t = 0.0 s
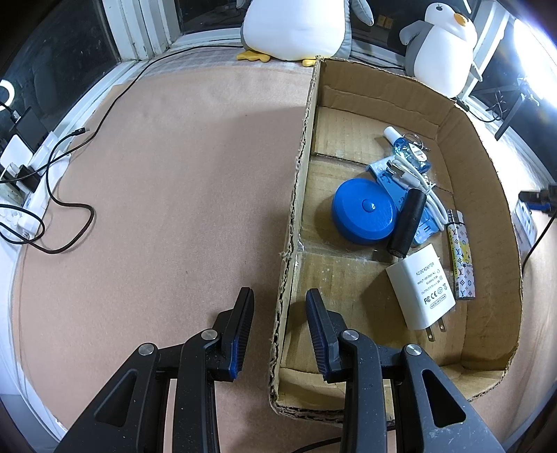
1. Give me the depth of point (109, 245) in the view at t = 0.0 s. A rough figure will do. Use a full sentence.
Relative to the camera, point (109, 245) in the view at t = 0.0 s sits at a depth of 142 millimeters.
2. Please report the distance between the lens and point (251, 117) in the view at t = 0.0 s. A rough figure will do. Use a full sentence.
The camera sees point (251, 117) in the view at t = 0.0 s at a depth of 193 millimeters.
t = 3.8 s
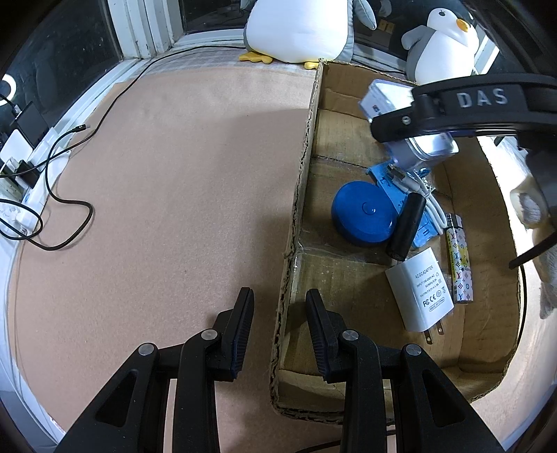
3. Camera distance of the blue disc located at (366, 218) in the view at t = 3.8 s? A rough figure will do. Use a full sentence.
The photo places the blue disc located at (366, 218) in the view at t = 3.8 s at a depth of 137 millimeters.
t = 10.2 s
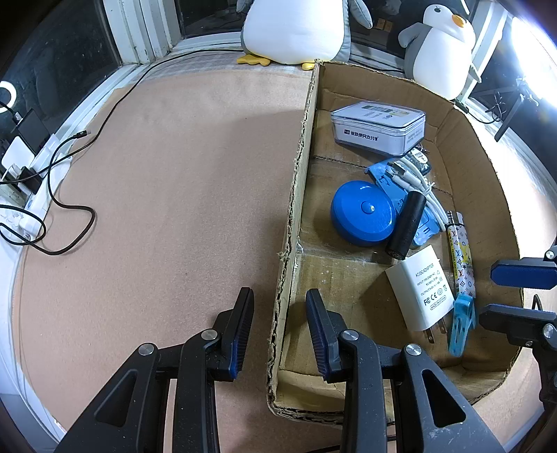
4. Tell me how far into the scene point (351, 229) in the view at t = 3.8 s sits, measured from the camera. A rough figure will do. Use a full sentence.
Point (351, 229) in the view at t = 3.8 s lies at roughly 134 millimeters from the camera.
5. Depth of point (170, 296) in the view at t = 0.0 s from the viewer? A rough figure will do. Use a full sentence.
Measured from the camera, point (170, 296) in the view at t = 0.0 s is 131 millimeters away.
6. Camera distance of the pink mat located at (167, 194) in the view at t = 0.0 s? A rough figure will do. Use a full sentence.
The estimated depth of the pink mat located at (167, 194) in the view at t = 0.0 s from the camera is 159 millimeters.
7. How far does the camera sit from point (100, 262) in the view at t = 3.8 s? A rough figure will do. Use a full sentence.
The camera's distance to point (100, 262) in the view at t = 3.8 s comes out to 133 millimeters.
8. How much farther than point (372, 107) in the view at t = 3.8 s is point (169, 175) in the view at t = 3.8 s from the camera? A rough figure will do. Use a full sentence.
Subtracting the depth of point (372, 107) in the view at t = 3.8 s from that of point (169, 175) in the view at t = 3.8 s gives 42 millimeters.
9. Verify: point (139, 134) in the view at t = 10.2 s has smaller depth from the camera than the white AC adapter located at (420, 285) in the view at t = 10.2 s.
no
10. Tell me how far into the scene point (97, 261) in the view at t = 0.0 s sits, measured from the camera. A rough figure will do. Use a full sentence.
Point (97, 261) in the view at t = 0.0 s lies at roughly 136 millimeters from the camera.
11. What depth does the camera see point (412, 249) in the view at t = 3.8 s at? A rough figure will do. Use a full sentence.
The camera's distance to point (412, 249) in the view at t = 3.8 s comes out to 144 millimeters.
